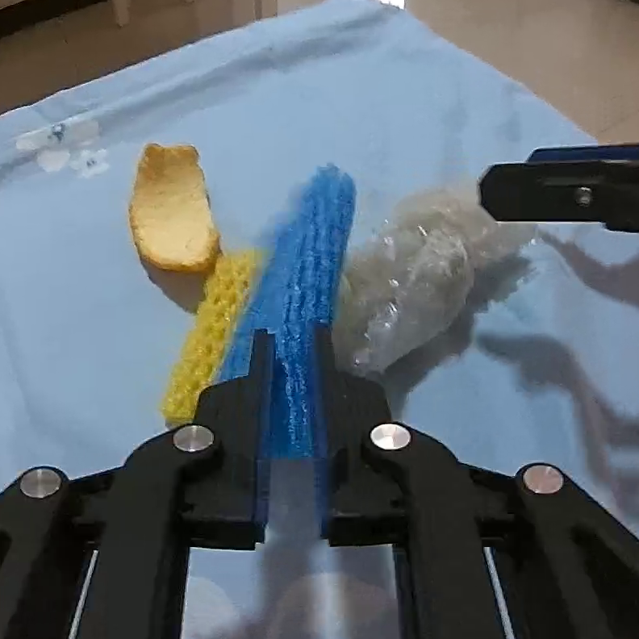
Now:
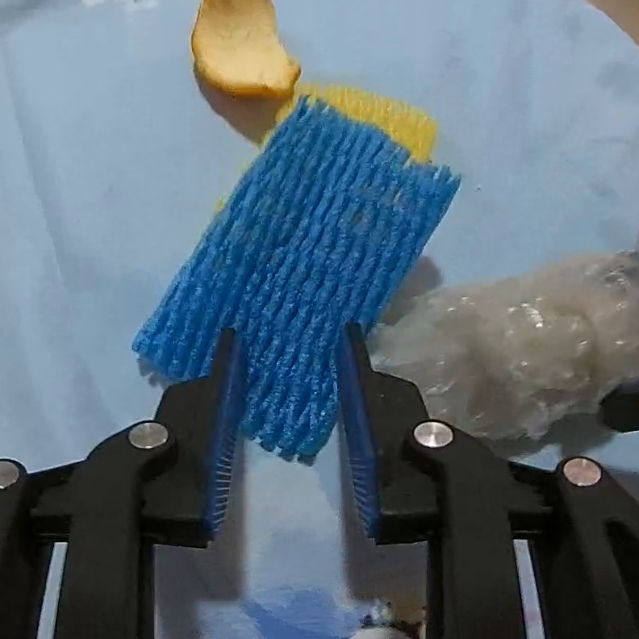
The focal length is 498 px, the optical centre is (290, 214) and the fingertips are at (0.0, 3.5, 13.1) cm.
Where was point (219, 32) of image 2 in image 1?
[154, 202]
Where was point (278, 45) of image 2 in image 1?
[206, 208]
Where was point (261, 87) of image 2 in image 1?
[183, 265]
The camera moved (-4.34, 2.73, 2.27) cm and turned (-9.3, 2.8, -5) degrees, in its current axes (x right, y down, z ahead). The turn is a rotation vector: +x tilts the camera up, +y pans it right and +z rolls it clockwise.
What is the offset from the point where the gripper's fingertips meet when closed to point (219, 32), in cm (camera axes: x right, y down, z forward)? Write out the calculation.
Match in image 1: (154, 202)
Lens distortion: small
Without the rotation = (154, 202) rotated by (9.3, -2.8, 5) degrees = (130, 106)
Disparity in x = 130 - 219 = -89 px
Pixels from centre = 130 - 290 = -160 px
Depth = (focal length * move right - pixels from centre * move ahead) / disparity = (498 * (-4.34) - (-160) * 2.27) / (-89) = (-2161.32 - (-363.2)) / (-89) = -1798.12 / (-89) = 20.2 cm
Right of the camera: about -3.0 cm
Down from the camera: about -7.8 cm
From the fingertips = (right, down, depth) - fingertips = (-3.0, -7.8, 20.2) - (0.0, 3.5, 13.1) = (-3.0, -11.3, 7.1) cm
If I closed now, would that point be between the fingertips? no
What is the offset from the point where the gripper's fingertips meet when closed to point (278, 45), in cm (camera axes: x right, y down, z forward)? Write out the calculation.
Match in image 1: (206, 208)
Lens distortion: small
Without the rotation = (206, 208) rotated by (9.3, -2.8, 5) degrees = (184, 117)
Disparity in x = 184 - 278 = -94 px
Pixels from centre = 184 - 290 = -106 px
Depth = (focal length * move right - pixels from centre * move ahead) / disparity = (498 * (-4.34) - (-106) * 2.27) / (-94) = (-2161.32 - (-240.62)) / (-94) = -1920.7 / (-94) = 20.4 cm
Right of the camera: about -0.5 cm
Down from the camera: about -7.2 cm
From the fingertips = (right, down, depth) - fingertips = (-0.5, -7.2, 20.4) - (0.0, 3.5, 13.1) = (-0.5, -10.7, 7.3) cm
If I closed now, would that point be between the fingertips? no
